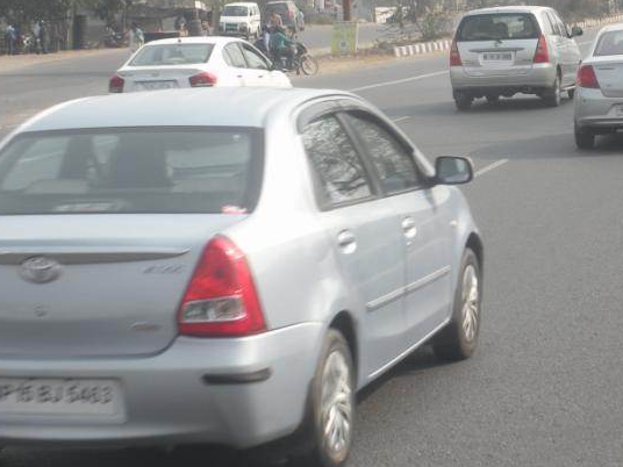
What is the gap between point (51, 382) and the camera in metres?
5.02

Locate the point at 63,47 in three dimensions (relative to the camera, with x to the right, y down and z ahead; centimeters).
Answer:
(-1224, -921, 7089)

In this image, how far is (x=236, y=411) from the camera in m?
4.92

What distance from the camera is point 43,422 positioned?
16.4 ft

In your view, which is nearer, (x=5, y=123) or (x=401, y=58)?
(x=5, y=123)

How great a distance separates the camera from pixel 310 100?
6.12m

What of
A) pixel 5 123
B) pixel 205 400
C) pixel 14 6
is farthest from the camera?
pixel 14 6

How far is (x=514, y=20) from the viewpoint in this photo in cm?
2367

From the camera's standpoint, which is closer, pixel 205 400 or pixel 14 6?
pixel 205 400

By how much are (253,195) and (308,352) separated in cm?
61

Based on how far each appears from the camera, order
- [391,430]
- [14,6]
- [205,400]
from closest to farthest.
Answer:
[205,400] → [391,430] → [14,6]

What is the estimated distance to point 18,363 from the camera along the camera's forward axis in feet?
16.5

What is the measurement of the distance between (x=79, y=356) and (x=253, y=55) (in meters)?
17.4

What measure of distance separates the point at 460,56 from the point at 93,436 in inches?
770

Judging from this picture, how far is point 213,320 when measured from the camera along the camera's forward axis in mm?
4929

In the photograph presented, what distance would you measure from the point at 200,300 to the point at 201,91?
163 cm

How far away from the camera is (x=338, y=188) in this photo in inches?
231

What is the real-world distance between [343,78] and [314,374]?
3337 cm

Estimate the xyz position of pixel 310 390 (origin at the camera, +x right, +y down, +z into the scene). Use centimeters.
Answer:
(0, 57, 524)

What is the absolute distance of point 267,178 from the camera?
17.8 feet

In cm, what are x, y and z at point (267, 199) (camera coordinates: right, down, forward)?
(-16, -13, 532)

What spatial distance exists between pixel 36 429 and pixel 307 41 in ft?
210

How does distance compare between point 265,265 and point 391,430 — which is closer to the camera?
point 265,265
